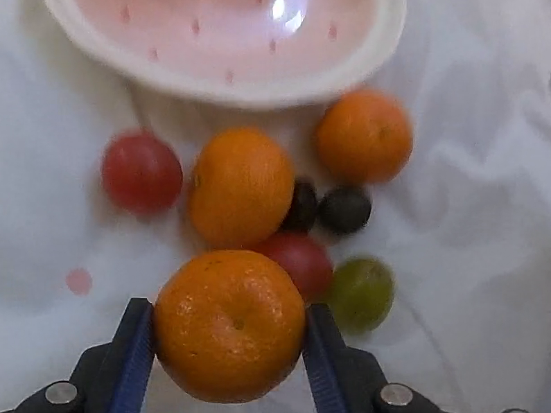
To get to the pink plate @ (225, 38), must the green fruit @ (360, 292) move right or left in the picture?
Left
The green fruit @ (360, 292) is fixed in place; which horizontal direction should the orange mandarin be shifted to reach it?
Right
Is the orange mandarin wider than a width of 7 centimetres? (yes/no)
No
To reach the green fruit @ (360, 292), which is stationary, would the orange mandarin move closer to the camera or farther from the camera?
Farther
The orange mandarin is fixed. To meet it, should the pink plate @ (225, 38) go farther from the camera or closer to the camera? Reply with one of those two words.
Closer
Does the orange mandarin need to move down or up in the image so that it reaches the pink plate @ (225, 38)?
Up
